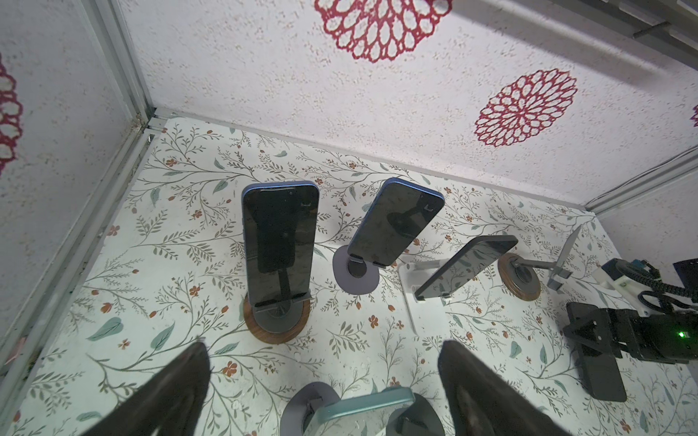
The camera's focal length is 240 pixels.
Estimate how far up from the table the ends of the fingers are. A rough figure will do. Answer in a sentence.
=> I'd estimate 0.27 m.
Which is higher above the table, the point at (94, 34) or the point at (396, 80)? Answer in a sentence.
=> It's the point at (396, 80).
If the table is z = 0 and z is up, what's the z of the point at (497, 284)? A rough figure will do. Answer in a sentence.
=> Its height is 0.00 m.
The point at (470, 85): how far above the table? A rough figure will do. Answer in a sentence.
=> It's 0.18 m up.
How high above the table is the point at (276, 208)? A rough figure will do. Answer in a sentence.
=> It's 0.18 m up.
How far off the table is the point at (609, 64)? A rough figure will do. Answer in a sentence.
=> Its height is 0.27 m.
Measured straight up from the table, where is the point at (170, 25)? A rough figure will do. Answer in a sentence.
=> It's 0.13 m up.
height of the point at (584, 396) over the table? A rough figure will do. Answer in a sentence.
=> It's 0.00 m up.
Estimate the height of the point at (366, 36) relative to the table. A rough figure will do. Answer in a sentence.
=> It's 0.20 m up.
